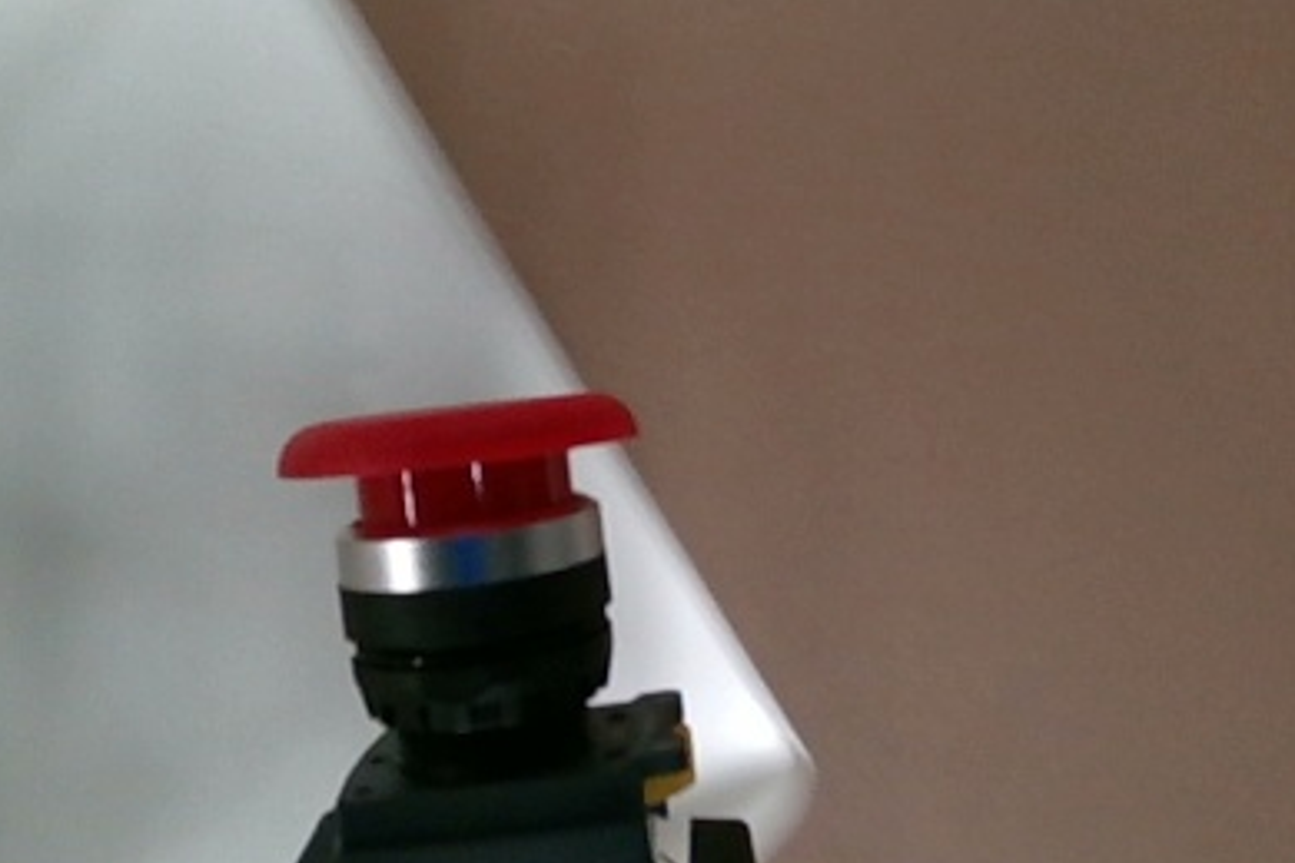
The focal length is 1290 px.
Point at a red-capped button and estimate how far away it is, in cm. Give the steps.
Location: (459, 469)
Edges: (454, 410), (466, 528)
Apparent size = √((466 − 454)² + (528 − 410)²) = 119 px
Physical size ≈ 1.3 cm
Depth = focal length × physical size / apparent size = 1290 × 1.3 / 119 = 14.1 cm
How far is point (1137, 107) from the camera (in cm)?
44.5
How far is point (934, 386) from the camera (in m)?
0.437
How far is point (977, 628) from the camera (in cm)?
43.2
